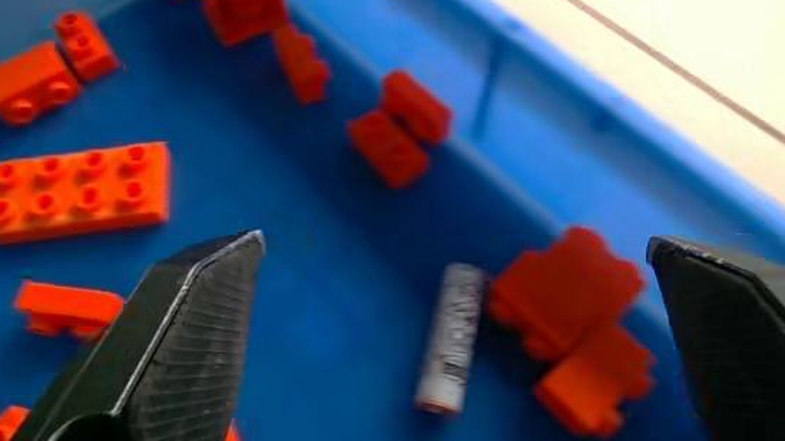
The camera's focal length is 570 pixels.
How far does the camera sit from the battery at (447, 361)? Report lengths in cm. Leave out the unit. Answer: 17.1
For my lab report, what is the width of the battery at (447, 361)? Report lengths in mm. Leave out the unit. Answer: 13
